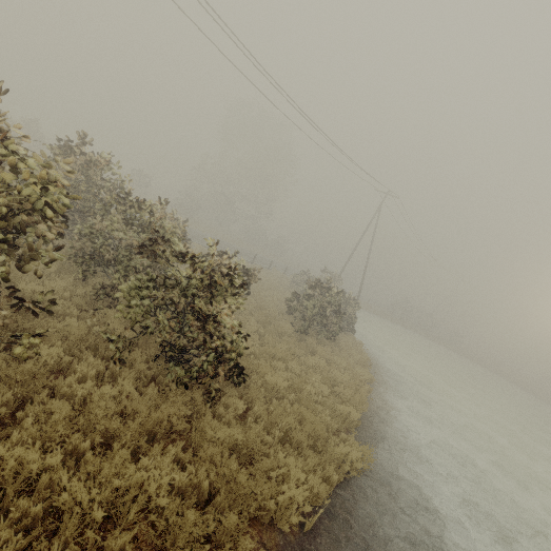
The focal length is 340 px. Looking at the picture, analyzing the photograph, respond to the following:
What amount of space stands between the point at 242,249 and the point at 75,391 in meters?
33.5

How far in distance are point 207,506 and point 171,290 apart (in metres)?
3.49

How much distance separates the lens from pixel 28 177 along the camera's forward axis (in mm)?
4596

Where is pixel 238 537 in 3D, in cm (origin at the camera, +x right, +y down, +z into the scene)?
(-49, 361, 464)

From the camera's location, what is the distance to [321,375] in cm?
1079

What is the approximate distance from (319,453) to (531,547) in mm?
6196

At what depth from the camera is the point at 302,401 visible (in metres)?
8.38

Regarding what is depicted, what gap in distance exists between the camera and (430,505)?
7667 millimetres

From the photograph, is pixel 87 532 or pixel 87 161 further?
pixel 87 161

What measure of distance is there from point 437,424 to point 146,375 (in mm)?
12276

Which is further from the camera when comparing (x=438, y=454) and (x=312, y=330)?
(x=312, y=330)

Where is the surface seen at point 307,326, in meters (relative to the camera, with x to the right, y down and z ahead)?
(1.44, 2.27, 14.91)

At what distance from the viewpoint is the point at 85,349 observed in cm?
705

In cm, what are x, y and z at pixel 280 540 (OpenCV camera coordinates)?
(9, 388, 489)

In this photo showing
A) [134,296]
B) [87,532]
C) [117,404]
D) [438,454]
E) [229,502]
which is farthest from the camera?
[438,454]

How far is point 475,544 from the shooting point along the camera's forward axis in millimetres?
7090

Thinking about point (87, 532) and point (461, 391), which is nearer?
point (87, 532)

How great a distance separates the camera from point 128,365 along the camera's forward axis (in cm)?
685

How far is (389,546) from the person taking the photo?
5813 millimetres

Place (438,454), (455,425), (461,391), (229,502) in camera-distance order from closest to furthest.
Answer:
(229,502) < (438,454) < (455,425) < (461,391)

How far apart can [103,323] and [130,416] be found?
2.50 metres
